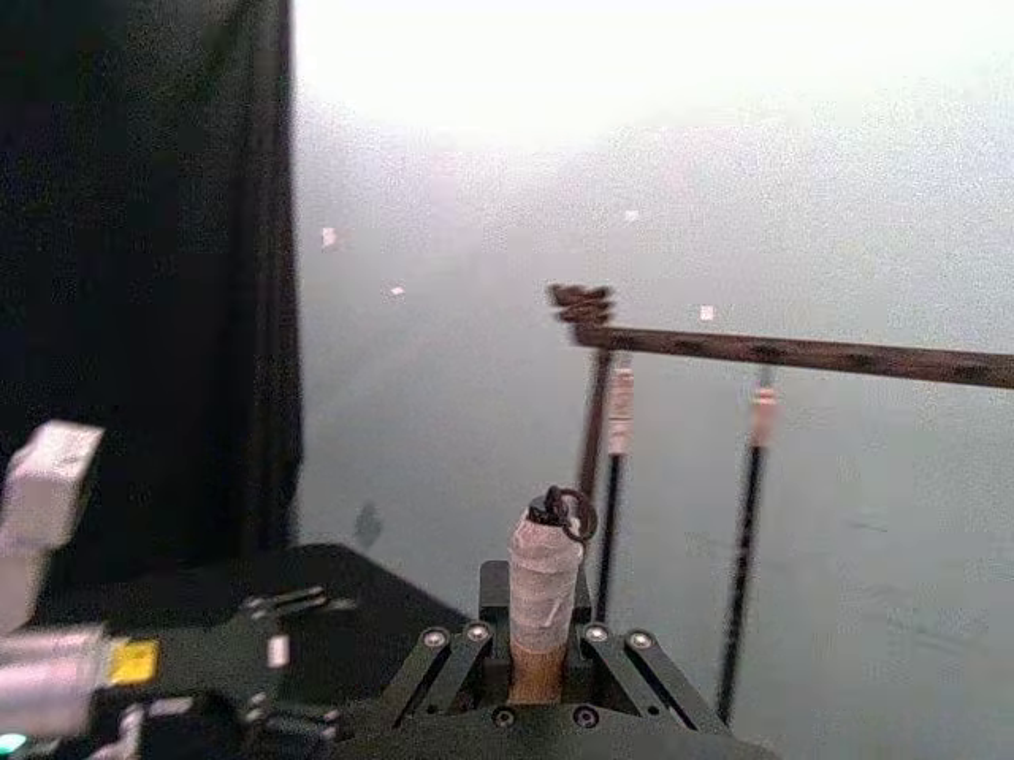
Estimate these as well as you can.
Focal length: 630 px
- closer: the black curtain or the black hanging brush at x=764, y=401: black hanging brush
